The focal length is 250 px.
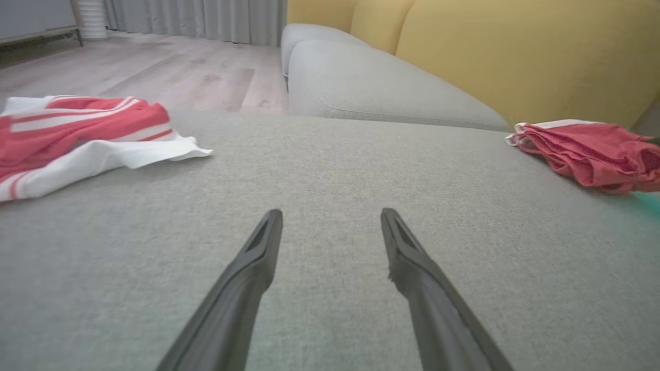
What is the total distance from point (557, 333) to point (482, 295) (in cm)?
4.7

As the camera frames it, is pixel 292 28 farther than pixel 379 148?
Yes

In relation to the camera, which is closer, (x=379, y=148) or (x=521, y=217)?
(x=521, y=217)

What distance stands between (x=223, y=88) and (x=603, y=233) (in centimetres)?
181.7

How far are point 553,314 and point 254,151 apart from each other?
267 mm

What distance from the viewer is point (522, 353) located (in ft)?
0.442

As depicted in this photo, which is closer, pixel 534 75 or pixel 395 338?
pixel 395 338

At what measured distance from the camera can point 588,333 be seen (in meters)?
0.148

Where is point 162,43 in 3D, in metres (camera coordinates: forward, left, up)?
(2.497, 1.719, 1.578)

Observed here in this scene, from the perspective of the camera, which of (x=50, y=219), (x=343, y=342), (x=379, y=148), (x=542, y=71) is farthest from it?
(x=542, y=71)

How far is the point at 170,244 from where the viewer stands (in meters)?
0.154

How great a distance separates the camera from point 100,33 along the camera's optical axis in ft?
7.445

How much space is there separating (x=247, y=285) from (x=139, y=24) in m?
4.110

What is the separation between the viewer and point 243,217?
178mm

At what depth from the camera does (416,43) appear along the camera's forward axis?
4.155 ft

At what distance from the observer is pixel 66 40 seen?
2.143 m

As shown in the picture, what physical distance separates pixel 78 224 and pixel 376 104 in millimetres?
557

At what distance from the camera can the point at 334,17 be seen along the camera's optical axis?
237.3cm

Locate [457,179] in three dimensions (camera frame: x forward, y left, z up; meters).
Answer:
(0.259, -0.130, 0.019)

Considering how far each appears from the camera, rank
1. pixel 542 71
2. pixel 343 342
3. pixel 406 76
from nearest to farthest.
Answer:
1. pixel 343 342
2. pixel 542 71
3. pixel 406 76

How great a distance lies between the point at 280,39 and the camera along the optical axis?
10.443 ft

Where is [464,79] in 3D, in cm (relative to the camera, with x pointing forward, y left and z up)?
(92.0, -49.4, 43.7)

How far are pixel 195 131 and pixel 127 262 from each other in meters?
0.174
